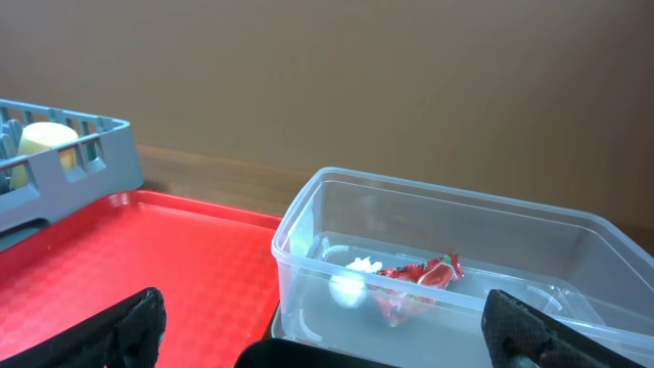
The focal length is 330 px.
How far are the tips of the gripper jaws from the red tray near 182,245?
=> 0.353 m
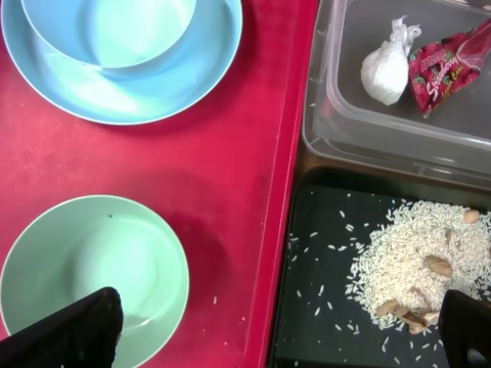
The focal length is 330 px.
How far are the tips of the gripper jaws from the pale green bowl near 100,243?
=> 0.218 m
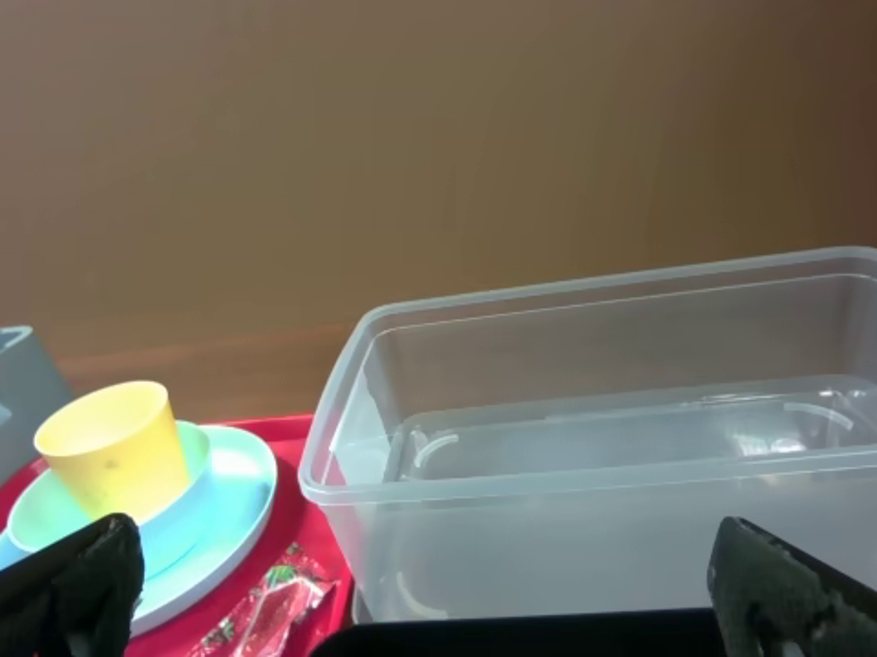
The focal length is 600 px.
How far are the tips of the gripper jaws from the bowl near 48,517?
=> 0.371 m
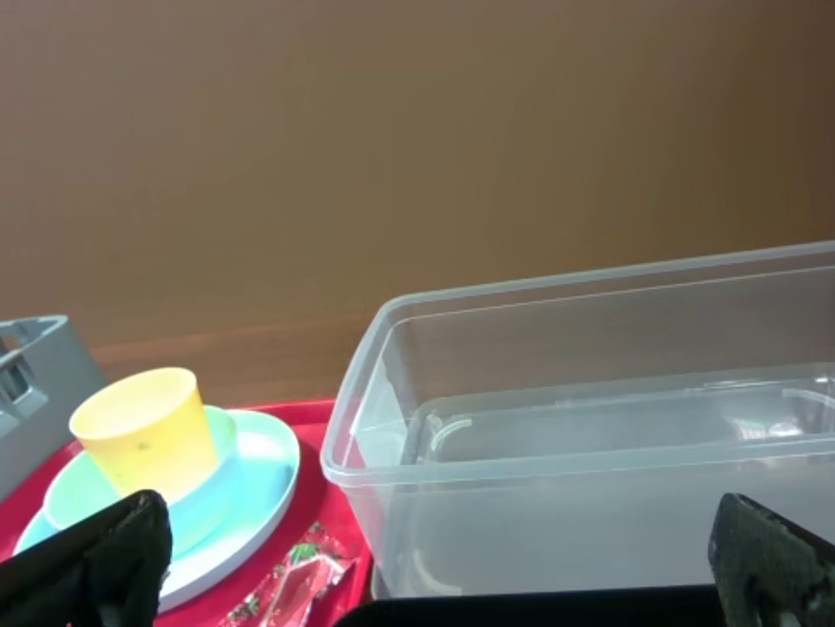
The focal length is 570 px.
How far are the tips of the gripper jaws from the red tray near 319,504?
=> 0.301 m
